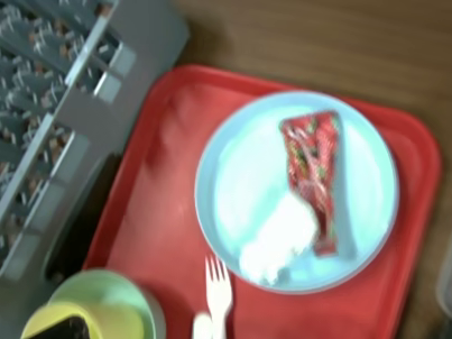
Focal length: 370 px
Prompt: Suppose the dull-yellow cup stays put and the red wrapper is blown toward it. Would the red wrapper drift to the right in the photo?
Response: no

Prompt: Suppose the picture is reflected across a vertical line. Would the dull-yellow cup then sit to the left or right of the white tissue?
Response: right

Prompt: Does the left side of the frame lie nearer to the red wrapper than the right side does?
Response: no

